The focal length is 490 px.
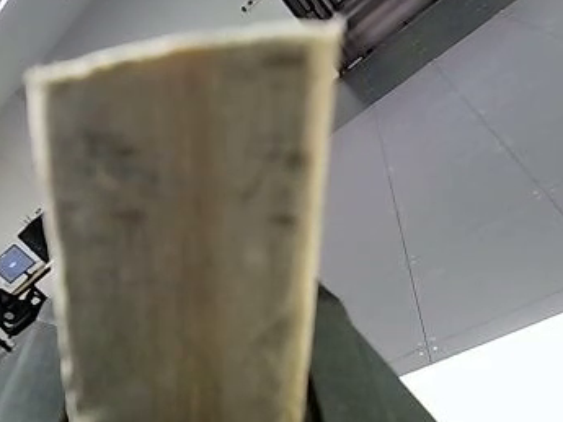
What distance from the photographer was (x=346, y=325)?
7.4 cm

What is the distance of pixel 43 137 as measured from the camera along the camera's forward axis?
4.8cm

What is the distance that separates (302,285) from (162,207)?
0.019 metres

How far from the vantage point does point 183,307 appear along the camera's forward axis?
0.056 metres

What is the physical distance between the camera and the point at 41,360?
0.062 m

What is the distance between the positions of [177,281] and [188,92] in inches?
0.83

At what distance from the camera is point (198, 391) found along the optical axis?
0.057 m

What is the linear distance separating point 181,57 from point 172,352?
0.108 feet

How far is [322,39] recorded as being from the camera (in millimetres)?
52

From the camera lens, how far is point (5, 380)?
5.9 cm

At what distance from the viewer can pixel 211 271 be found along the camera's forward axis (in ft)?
0.184

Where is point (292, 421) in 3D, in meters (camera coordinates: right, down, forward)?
(0.001, 0.025, 0.059)

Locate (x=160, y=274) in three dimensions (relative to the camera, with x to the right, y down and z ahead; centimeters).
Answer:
(-1.4, 0.7, 5.5)

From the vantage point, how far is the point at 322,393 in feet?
0.208

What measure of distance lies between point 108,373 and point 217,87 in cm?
3.5

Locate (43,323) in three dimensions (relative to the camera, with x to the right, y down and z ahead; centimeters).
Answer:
(-3.4, 1.6, 6.6)
